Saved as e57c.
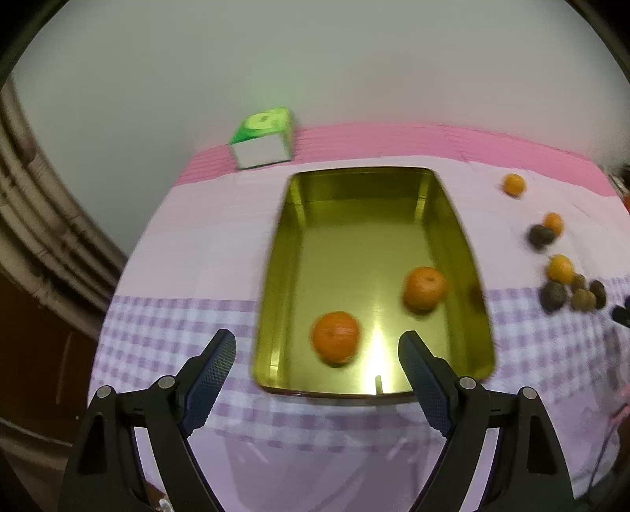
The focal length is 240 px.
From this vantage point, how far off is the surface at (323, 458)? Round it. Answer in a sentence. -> The surface at (323, 458) sits about 15 centimeters away.
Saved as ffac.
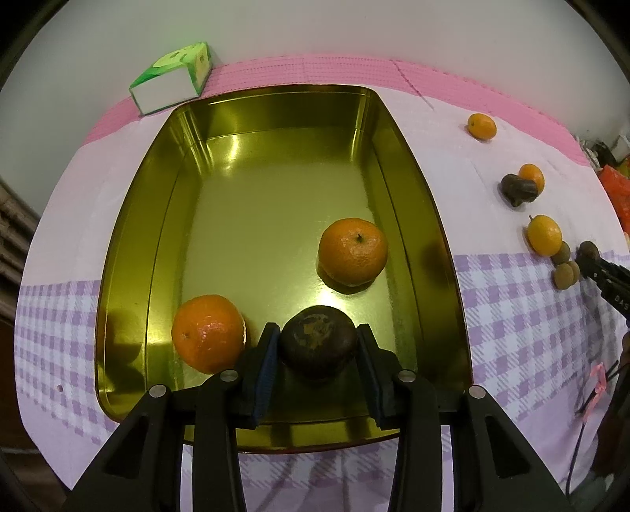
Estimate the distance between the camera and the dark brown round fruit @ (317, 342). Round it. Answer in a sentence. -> The depth is 10 centimeters.
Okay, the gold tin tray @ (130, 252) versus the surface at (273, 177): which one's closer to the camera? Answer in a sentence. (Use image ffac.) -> Pretty sure it's the gold tin tray @ (130, 252).
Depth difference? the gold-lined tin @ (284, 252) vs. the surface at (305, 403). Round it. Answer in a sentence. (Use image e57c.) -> The gold-lined tin @ (284, 252) is 7 centimeters farther back.
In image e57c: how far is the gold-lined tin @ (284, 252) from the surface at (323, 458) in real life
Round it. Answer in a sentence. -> The distance is about 20 centimeters.
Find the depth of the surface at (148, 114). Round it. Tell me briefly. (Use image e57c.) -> 39 centimeters from the camera.
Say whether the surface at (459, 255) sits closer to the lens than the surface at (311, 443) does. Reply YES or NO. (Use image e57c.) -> NO
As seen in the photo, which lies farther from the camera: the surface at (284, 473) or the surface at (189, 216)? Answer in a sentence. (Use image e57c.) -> The surface at (189, 216) is more distant.
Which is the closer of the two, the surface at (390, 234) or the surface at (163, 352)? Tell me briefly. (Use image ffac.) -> Closer: the surface at (163, 352)
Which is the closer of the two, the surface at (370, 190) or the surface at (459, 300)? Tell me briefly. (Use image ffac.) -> Going with the surface at (459, 300).
